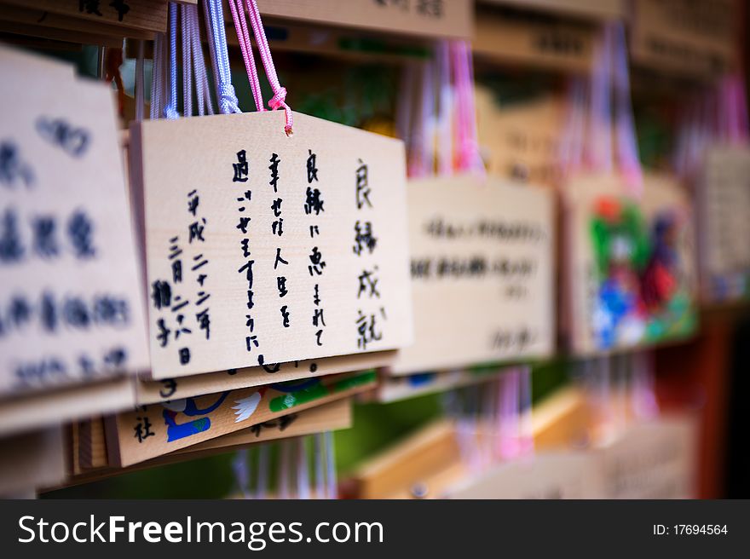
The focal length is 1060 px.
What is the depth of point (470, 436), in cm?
66.5
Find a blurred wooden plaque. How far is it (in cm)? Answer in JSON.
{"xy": [479, 273], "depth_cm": 57.5}
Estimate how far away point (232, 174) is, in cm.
39.7
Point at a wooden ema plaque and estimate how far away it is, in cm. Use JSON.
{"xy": [269, 242], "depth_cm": 40.9}
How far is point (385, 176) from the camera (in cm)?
46.4
